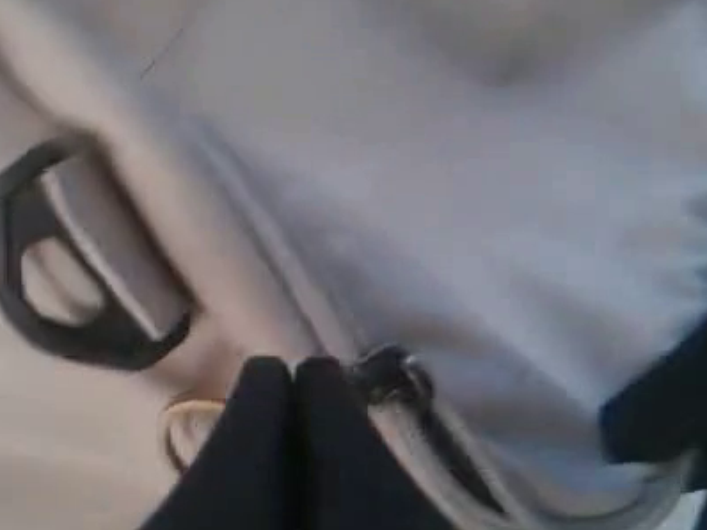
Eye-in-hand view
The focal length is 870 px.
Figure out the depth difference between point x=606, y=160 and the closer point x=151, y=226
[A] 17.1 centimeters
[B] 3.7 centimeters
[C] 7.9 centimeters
[A] 17.1 centimeters
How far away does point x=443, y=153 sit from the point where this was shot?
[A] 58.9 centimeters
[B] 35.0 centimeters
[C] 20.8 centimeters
[B] 35.0 centimeters
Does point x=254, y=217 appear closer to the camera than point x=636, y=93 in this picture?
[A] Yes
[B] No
[A] Yes
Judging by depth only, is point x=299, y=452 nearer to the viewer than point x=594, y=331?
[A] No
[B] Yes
[B] Yes
